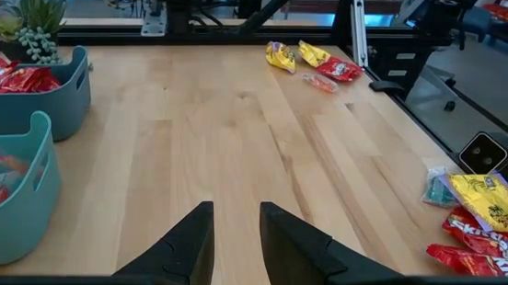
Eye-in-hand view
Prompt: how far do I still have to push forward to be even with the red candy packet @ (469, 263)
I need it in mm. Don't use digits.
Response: one hundred six millimetres

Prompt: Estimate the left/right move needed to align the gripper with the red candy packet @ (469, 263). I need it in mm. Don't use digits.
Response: right: two hundred one millimetres

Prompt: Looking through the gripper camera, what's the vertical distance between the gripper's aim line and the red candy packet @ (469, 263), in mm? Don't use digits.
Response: down: one hundred eight millimetres

